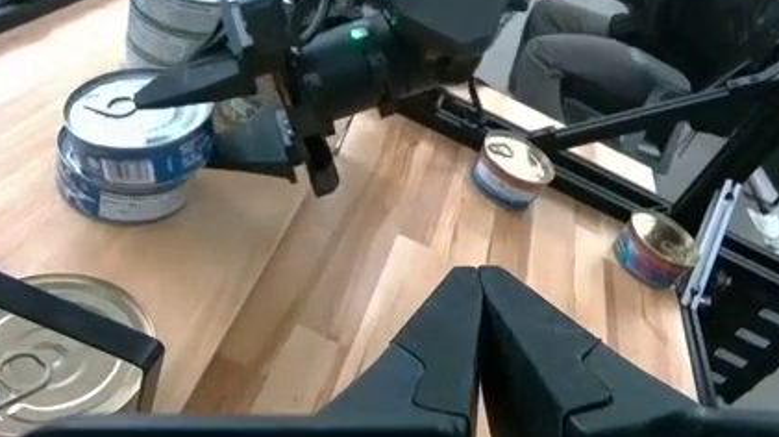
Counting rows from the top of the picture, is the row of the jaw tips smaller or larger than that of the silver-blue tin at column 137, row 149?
Larger
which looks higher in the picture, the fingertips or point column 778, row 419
The fingertips
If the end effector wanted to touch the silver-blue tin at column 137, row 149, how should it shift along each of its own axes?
Left 0.180 metres, then down 0.040 metres, then forward 0.240 metres
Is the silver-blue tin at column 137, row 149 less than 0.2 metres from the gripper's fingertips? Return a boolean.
False
